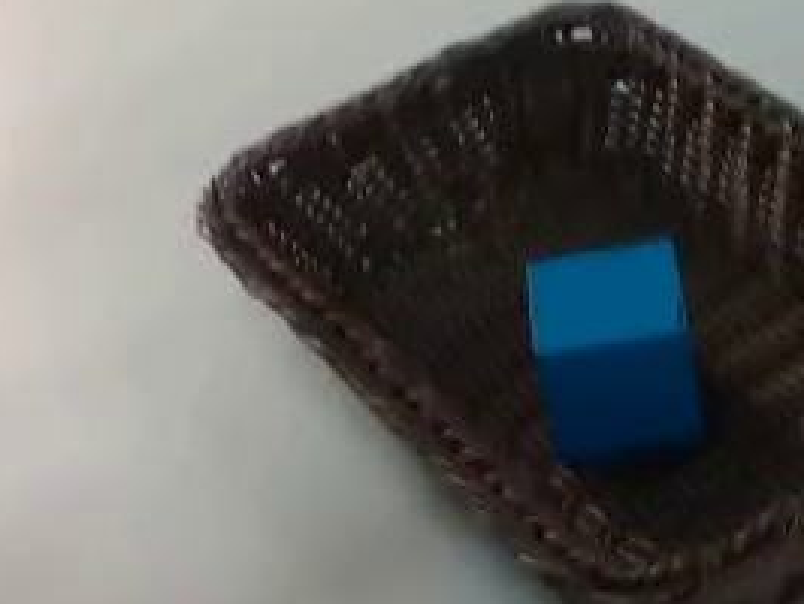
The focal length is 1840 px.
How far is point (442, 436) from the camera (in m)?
0.561
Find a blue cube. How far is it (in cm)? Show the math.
Position in the image: (609, 306)
Edges: (597, 252), (631, 455)
Apparent span = sqrt((631 - 597)^2 + (455 - 252)^2) = 206 px
Physical span: about 6.8 cm
Distance = focal length * physical span / apparent span = 1840 * 6.8 / 206 = 60.7 cm
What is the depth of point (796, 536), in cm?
51.0
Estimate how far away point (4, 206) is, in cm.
78.4
